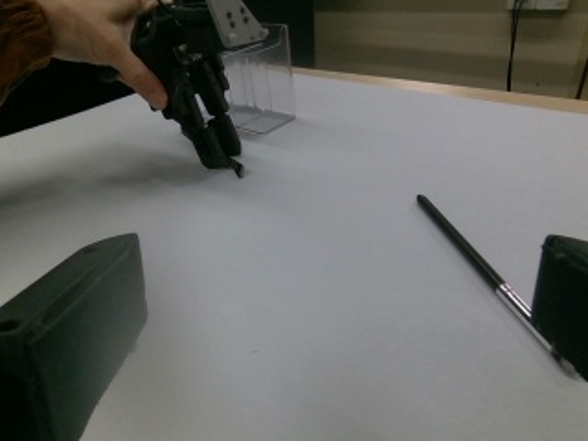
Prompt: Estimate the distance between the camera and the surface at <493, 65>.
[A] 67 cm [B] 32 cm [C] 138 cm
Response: C

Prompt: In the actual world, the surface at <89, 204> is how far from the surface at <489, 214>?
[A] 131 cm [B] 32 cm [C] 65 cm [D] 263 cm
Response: B

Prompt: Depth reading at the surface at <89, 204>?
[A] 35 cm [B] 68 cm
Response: A

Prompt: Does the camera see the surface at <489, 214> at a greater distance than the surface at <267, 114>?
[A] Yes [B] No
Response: B

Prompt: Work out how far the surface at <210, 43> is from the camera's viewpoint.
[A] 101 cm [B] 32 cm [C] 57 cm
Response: B

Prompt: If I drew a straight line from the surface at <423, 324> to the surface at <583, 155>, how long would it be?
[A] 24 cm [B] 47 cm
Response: A

